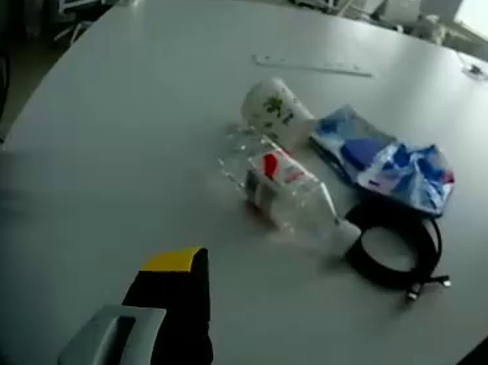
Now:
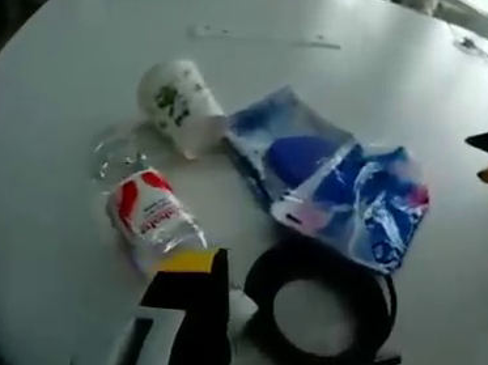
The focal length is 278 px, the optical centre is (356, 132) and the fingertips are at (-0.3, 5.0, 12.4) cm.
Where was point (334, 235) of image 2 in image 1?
[402, 191]
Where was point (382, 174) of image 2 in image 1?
[423, 161]
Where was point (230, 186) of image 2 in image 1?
[320, 169]
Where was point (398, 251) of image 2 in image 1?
[439, 209]
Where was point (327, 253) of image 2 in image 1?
[396, 204]
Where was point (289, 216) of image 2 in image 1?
[371, 181]
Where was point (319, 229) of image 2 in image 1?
[391, 189]
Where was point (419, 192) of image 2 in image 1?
[447, 175]
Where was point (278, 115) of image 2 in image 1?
[343, 125]
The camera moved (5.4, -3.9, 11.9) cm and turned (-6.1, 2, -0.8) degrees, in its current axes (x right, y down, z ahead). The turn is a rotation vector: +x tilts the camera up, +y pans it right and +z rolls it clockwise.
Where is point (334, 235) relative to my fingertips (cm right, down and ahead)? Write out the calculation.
In image 1: (402, 191)
Lens distortion: small
Without the rotation = (402, 191) rotated by (6.1, -2, 0.8) degrees = (391, 161)
Parallax in y = 161 - 235 = -74 px
Pixels from centre = 161 - 132 = 29 px
Depth = (focal length * move down - pixels from centre * move ahead) / parallax = (278 * (-3.9) - 29 * 11.9) / (-74) = (-1084.2 - 345.1) / (-74) = -1429.3 / (-74) = 19.3 cm
Right of the camera ≈ -1.6 cm
Down from the camera ≈ 7.5 cm
From the fingertips = (right, down, depth) - fingertips = (-1.6, 7.5, 19.3) - (-0.3, 5.0, 12.4) = (-1.3, 2.5, 6.9) cm
Between the fingers? no
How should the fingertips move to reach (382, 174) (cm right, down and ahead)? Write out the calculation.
In image 1: (423, 161)
Lens distortion: small
Without the rotation = (423, 161) rotated by (6.1, -2, 0.8) degrees = (412, 132)
Parallax in y = 132 - 174 = -42 px
Pixels from centre = 132 - 132 = 0 px
Depth = (focal length * move down - pixels from centre * move ahead) / parallax = (278 * (-3.9) - 0 * 11.9) / (-42) = (-1084.2 - 0) / (-42) = -1084.2 / (-42) = 25.8 cm
Right of the camera = (x - centre x) * depth / focal length = (382 - 356) * 25.8 / 278 = 2.4 cm
Down from the camera = (y - centre y) * depth / focal length = (174 - 132) * 25.8 / 278 = 3.9 cm
From the fingertips = (right, down, depth) - fingertips = (2.4, 3.9, 25.8) - (-0.3, 5.0, 12.4) = (2.7, -1.1, 13.4) cm
Between the fingers? no
